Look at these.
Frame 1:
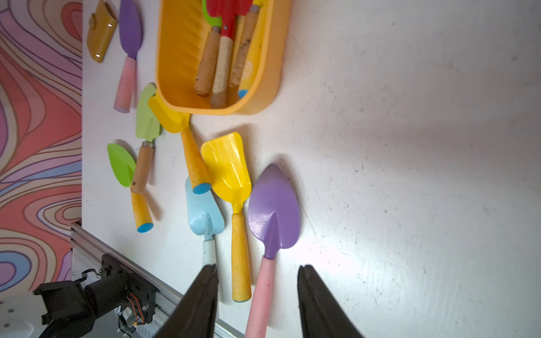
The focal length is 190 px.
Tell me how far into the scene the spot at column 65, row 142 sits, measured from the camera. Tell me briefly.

Depth: 534 millimeters.

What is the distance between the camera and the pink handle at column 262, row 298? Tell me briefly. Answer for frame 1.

237 millimeters, roughly.

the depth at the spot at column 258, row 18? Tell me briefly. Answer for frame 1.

Around 229 millimeters.

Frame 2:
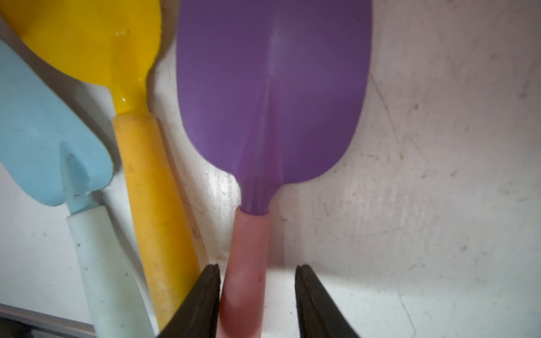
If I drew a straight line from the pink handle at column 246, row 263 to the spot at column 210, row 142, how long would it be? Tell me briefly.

About 52 millimeters.

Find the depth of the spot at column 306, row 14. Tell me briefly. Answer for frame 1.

Close to 222 millimeters.

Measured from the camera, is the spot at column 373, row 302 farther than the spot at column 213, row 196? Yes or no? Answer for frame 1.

No

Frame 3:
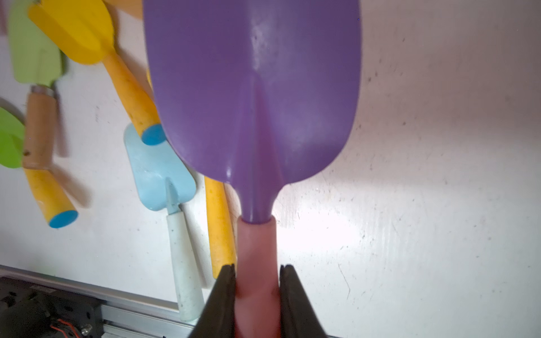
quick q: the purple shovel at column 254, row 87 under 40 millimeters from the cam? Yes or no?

No

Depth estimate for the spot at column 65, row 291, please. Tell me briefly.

Approximately 271 millimeters.

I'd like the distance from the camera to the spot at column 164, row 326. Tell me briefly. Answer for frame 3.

The depth is 246 millimeters.

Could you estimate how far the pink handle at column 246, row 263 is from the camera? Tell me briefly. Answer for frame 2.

The pink handle at column 246, row 263 sits about 82 millimeters away.

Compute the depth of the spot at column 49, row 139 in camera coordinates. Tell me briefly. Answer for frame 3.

That's 217 millimeters.

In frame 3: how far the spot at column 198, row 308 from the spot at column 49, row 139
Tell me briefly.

Best guess: 244 millimeters.

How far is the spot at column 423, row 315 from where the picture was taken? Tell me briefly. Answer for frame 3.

179 millimeters.

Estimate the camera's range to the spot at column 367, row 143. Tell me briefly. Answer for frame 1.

Estimated at 196 millimeters.

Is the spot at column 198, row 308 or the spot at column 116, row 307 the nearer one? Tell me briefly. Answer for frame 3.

That would be the spot at column 198, row 308.

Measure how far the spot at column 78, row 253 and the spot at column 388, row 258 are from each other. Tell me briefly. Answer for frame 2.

Roughly 167 millimeters.

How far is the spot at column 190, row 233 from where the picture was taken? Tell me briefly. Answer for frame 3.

Around 217 millimeters.

